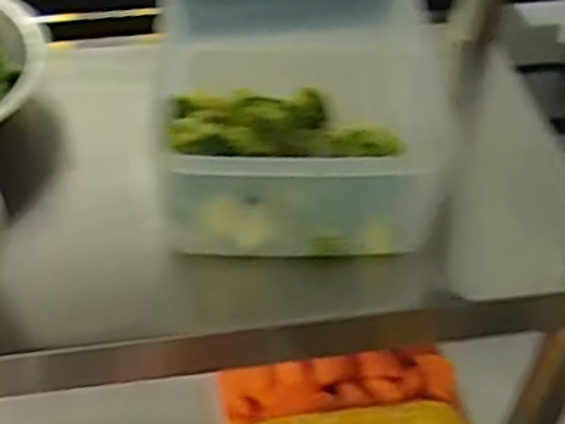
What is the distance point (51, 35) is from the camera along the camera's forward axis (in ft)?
1.863

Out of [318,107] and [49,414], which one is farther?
[49,414]

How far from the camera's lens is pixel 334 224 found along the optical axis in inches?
18.21

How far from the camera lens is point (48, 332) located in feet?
1.716

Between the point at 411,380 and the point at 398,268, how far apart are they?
0.645ft

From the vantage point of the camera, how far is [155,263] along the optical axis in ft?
1.627

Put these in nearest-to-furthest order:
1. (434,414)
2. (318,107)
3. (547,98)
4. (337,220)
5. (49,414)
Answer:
(337,220) < (318,107) < (434,414) < (49,414) < (547,98)

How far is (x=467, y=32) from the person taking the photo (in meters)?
0.648

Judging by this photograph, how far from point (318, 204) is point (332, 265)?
57 mm

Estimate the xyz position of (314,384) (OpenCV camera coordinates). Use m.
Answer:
(0.025, 0.139, 0.655)

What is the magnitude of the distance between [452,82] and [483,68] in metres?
0.029

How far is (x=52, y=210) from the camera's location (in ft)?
1.877

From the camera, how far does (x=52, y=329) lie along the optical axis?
52.5 centimetres

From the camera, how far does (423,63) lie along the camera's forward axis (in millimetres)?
580

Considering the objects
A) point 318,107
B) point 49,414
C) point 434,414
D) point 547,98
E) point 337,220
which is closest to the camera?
point 337,220

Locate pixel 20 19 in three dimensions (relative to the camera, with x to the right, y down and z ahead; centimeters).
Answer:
(-18.4, -13.6, 56.5)

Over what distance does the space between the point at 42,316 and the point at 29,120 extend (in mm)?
176

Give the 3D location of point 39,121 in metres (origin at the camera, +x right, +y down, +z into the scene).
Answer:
(-0.190, -0.071, 0.628)

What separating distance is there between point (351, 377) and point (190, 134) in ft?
0.914

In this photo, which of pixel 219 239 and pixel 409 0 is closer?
pixel 219 239

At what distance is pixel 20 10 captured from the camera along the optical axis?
1.864 feet

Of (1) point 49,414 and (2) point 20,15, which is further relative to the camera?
(1) point 49,414

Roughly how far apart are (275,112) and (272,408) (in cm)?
26.5
